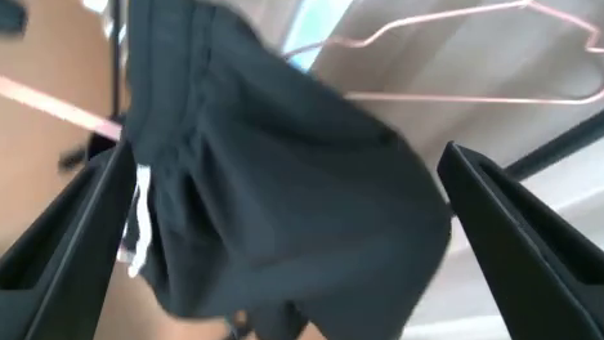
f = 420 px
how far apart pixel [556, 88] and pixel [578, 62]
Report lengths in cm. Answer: 4.1 cm
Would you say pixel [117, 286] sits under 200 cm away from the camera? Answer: yes
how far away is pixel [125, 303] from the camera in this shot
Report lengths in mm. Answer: 1129 mm
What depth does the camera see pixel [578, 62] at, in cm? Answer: 50.1 cm
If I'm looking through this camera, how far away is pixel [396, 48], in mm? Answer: 750 mm
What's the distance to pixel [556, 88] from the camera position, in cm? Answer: 53.5 cm
